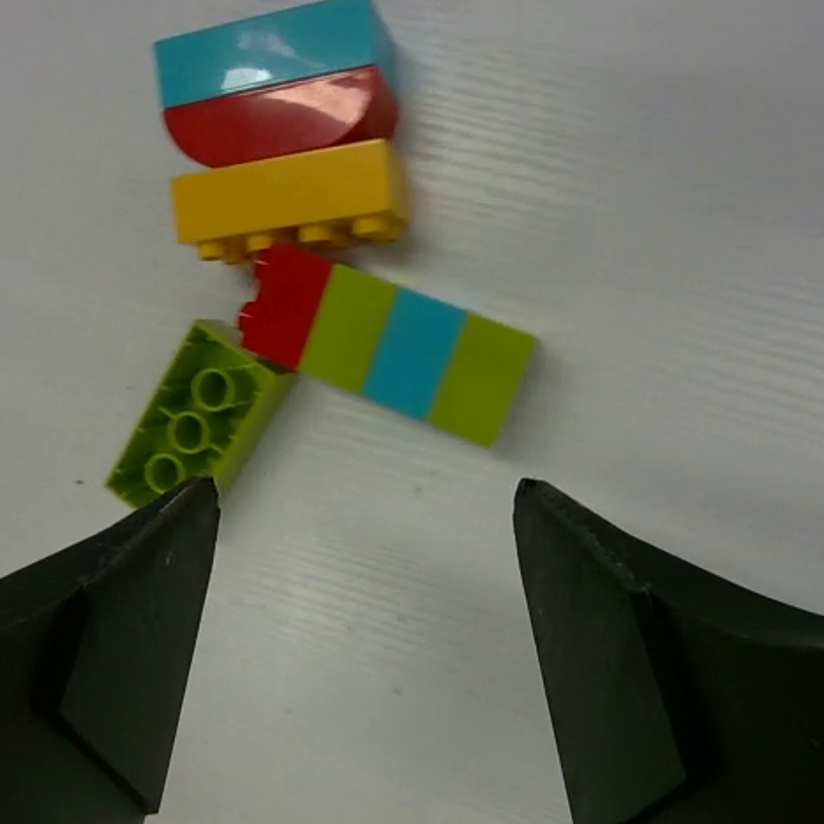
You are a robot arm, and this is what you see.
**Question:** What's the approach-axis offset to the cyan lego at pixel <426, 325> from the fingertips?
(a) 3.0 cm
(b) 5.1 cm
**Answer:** b

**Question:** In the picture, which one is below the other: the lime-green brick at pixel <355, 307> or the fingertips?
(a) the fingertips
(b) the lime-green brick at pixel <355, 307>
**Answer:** a

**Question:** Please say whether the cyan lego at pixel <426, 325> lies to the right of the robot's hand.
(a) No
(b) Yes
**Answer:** b

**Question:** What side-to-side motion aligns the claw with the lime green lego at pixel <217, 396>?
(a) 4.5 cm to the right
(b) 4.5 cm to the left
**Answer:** b

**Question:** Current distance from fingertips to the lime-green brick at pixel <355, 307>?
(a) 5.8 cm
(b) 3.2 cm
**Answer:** a

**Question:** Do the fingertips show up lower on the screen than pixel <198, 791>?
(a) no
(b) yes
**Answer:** a

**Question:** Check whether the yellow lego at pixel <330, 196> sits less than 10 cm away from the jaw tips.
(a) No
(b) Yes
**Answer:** b

